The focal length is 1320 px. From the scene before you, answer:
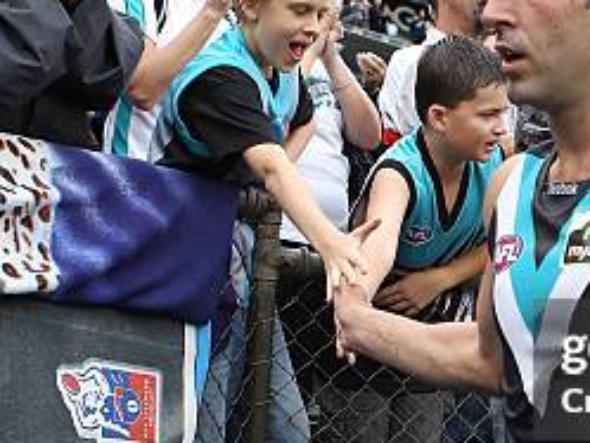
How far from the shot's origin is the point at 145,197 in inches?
146

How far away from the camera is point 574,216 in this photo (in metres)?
2.14

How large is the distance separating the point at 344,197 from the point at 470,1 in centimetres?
151

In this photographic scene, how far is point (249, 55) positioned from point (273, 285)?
0.72 metres

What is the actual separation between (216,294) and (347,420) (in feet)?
2.33

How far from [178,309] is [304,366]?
1.95 ft

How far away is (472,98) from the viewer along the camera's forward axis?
4080mm

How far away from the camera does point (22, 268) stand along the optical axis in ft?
11.2

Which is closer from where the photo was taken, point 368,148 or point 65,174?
point 65,174

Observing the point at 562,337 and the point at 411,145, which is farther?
the point at 411,145

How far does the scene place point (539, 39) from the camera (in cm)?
226

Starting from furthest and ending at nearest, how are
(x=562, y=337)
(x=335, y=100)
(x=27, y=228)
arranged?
(x=335, y=100), (x=27, y=228), (x=562, y=337)

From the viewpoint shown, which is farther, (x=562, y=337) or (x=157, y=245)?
(x=157, y=245)

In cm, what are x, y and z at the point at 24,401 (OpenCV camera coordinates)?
(-68, 46, 342)

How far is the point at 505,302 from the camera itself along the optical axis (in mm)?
2241

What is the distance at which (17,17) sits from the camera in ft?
11.1

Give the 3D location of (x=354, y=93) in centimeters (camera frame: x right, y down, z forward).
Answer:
(22, -48, 500)

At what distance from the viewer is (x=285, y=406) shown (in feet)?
13.5

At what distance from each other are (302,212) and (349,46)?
19.9 m

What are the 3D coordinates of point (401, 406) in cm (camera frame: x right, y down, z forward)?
(35, 60, 429)

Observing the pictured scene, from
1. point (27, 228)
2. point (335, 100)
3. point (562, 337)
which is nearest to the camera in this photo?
point (562, 337)

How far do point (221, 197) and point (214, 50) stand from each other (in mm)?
443

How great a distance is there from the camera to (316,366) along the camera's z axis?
14.3 feet
